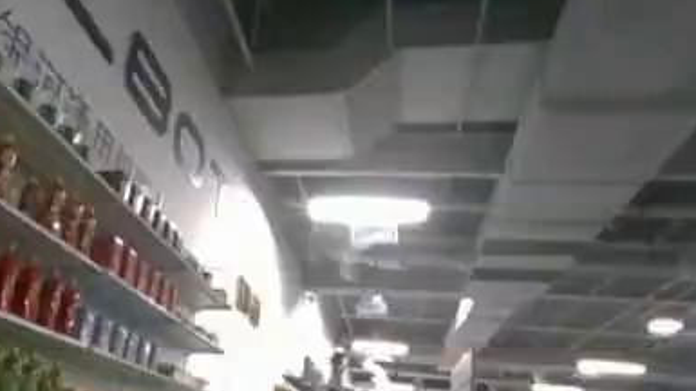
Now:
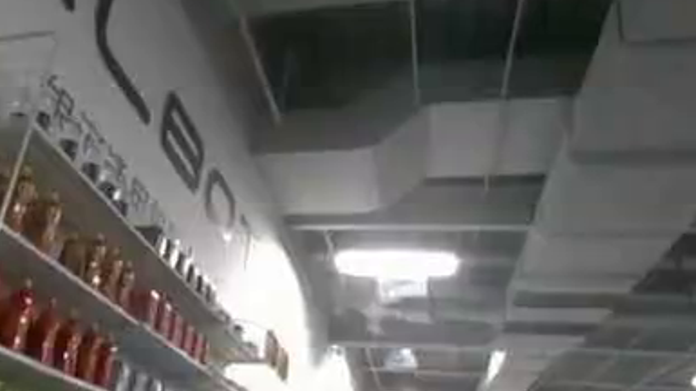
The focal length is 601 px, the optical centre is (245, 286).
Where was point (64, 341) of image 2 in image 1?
[24, 288]
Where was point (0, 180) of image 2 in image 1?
out of view
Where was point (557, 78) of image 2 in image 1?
[530, 23]
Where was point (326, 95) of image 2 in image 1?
[298, 36]
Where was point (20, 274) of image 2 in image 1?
out of view
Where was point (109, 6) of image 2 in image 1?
out of view
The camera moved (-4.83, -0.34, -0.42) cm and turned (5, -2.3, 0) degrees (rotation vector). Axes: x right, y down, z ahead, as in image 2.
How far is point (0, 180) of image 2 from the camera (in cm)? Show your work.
Match in image 1: out of view, so can't triangulate
Depth by eye ≈ 178.2 cm
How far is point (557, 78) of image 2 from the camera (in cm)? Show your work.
Match in image 1: (530, 23)
Lens distortion: small
Without the rotation = (530, 23) rotated by (-5, 2.3, 0) degrees = (550, 79)
Disparity in x = 550 − 557 = -7 px, too small to triangulate
Depth by eye ≈ 393.8 cm
